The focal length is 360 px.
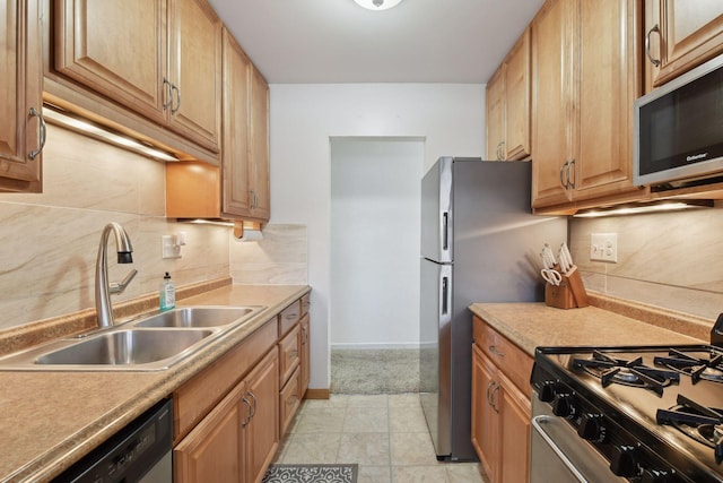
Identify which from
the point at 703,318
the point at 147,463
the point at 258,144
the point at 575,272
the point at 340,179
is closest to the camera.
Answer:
the point at 147,463

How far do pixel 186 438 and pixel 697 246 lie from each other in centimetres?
177

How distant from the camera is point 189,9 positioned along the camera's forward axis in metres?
1.56

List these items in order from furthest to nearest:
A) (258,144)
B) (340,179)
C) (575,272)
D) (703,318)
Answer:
(340,179), (258,144), (575,272), (703,318)

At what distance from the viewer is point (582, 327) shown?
4.57ft

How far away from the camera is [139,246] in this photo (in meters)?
1.68

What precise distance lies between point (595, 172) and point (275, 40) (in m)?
1.83

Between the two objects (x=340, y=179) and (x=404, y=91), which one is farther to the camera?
(x=340, y=179)

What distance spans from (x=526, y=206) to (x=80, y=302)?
2.04 metres

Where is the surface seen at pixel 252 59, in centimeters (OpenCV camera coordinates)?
(-71, -118, 232)

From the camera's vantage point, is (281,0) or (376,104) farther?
(376,104)

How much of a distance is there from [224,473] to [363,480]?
2.84 ft

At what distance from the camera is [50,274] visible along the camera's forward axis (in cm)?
121

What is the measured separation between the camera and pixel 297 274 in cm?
269

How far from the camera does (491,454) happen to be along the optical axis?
1596mm

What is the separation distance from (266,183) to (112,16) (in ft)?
5.02

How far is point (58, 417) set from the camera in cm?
67

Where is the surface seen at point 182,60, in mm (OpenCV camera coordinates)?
(-748, -755, 1497)

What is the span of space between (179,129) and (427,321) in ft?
5.51

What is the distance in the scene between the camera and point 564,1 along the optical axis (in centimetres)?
157

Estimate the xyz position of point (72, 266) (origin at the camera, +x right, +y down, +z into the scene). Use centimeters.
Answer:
(-105, 9, 130)

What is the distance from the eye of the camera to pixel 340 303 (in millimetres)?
3846

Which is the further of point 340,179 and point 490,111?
point 340,179
